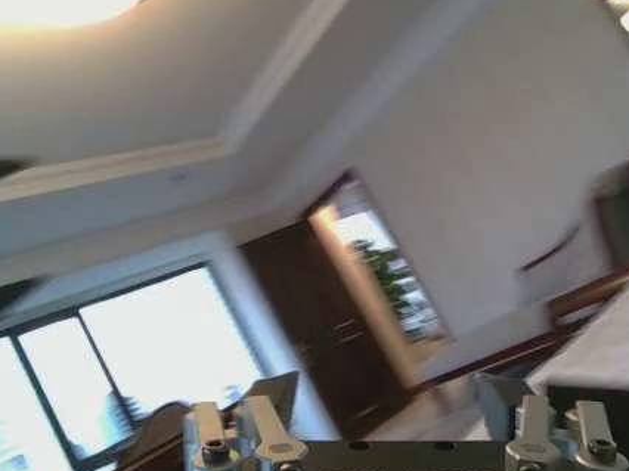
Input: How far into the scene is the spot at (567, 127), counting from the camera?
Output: I'd say 3570 millimetres.
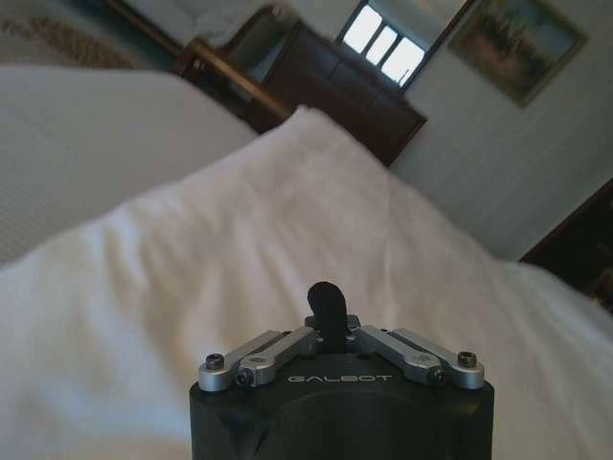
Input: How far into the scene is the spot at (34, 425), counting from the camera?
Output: I'd say 176 millimetres.
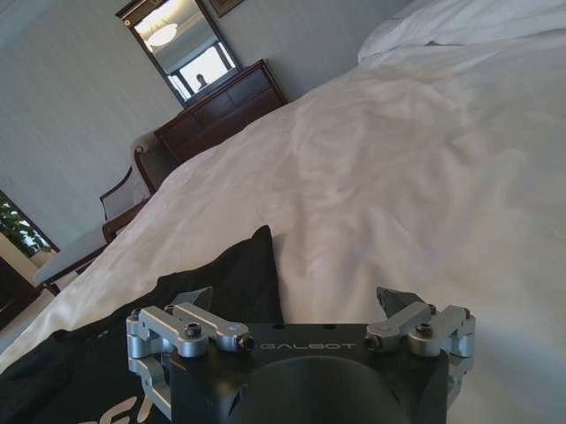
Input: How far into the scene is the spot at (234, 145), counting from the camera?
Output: I'd say 1224 millimetres.
